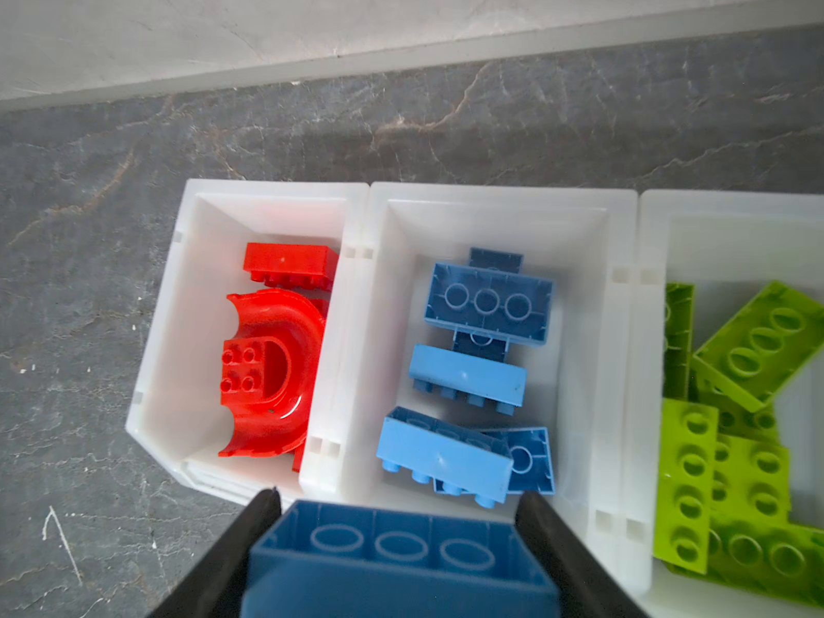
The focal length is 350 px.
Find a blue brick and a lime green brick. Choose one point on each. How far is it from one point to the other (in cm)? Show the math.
Blue brick: at (448, 453), depth ≈ 16.4 cm
Lime green brick: at (772, 558), depth ≈ 16.0 cm
Gap across the image ≈ 15.5 cm
Depth gap = 16.4 − 16.0 = 0.4 cm
Total distance = √(gap across the image² + depth gap²) = √(15.5² + 0.4²) = 15.5 cm
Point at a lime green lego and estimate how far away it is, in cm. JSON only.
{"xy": [768, 341], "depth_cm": 17.0}
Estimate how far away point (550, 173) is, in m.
0.234
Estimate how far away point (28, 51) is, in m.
0.365
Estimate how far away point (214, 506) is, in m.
0.256
